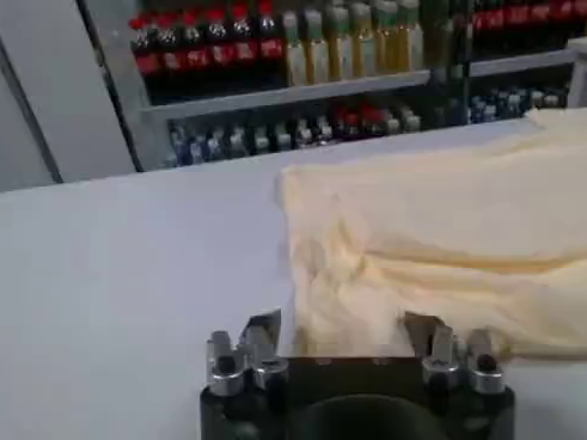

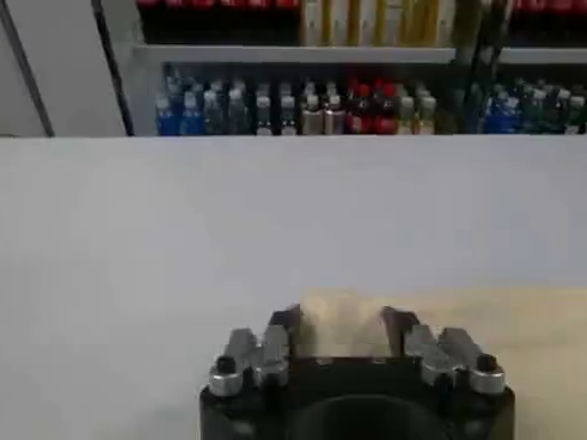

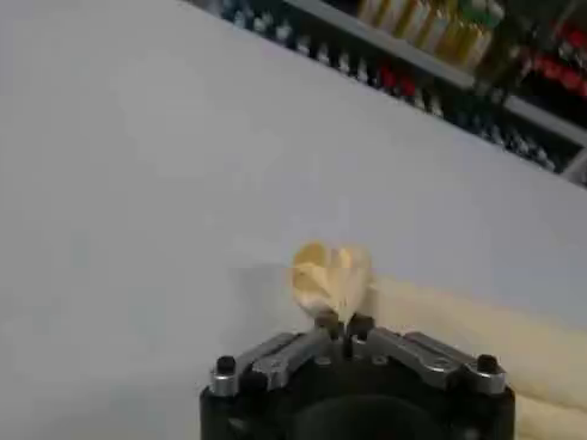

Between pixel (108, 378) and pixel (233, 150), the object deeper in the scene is pixel (233, 150).
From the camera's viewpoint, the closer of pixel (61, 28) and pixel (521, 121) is pixel (61, 28).
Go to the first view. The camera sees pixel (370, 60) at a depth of 119.4 cm.
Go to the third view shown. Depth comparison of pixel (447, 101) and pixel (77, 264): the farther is pixel (447, 101).
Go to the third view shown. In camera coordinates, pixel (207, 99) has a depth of 37.5 cm.
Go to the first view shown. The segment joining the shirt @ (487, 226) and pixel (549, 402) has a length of 16.0 cm.
